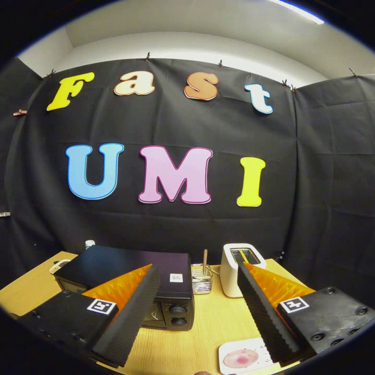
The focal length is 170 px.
**distance from camera to the white pop-up toaster at [232, 268]? [centimetres] Leave out the unit.**
44.6

**Give the depth of the black toaster oven at [121, 261] relative to the camera. [centimetres] Leave out the unit.**
40.5

**For my depth test, please say which of point [297, 292] and point [198, 316] is the farther object.**
point [198, 316]

**Work out how far point [164, 239] is from the camera's viewpoint. [centimetres] Leave out the unit.**
85.3

**Depth estimate for point [75, 154], please. [centimetres] Leave out the unit.**
79.8

**Need depth of point [258, 137] from the camera. [centimetres] Leave out the unit.**
92.1

**Camera-to-point [277, 135] range? [centimetres] Leave out the unit.**
94.2

**What distance separates the black toaster oven at [121, 261] from the white pop-up toaster at [232, 268]? [centimetres] Leave out the unit.**
32.4

